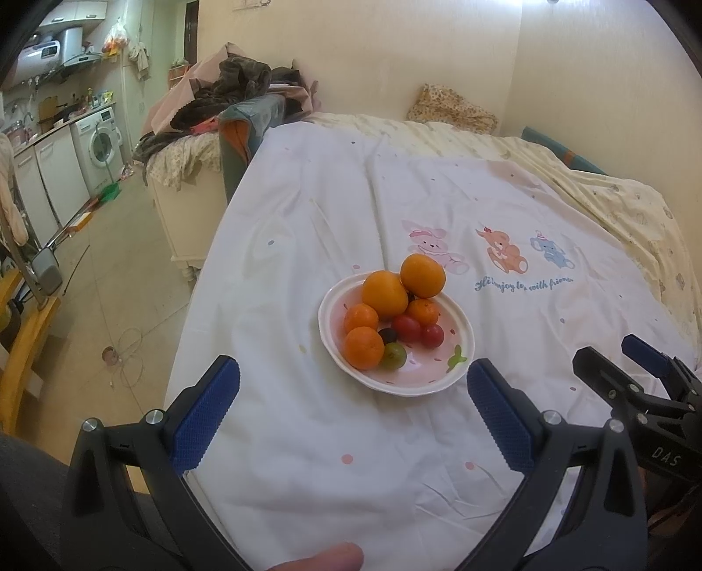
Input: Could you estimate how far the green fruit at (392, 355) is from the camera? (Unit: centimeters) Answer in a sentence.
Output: The green fruit at (392, 355) is at a depth of 28 centimeters.
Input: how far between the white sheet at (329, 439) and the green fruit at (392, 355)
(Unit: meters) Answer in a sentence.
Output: As the crow flies, the white sheet at (329, 439) to the green fruit at (392, 355) is 0.11 meters.
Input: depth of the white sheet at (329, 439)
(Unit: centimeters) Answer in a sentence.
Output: The z-distance from the camera to the white sheet at (329, 439) is 22 centimeters.
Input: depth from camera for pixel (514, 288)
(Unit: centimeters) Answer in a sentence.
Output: In this image, the depth of pixel (514, 288) is roughly 42 centimeters.
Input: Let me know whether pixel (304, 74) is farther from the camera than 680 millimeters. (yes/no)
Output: Yes
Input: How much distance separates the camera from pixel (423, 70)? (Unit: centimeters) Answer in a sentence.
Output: Pixel (423, 70) sits 126 centimeters from the camera.
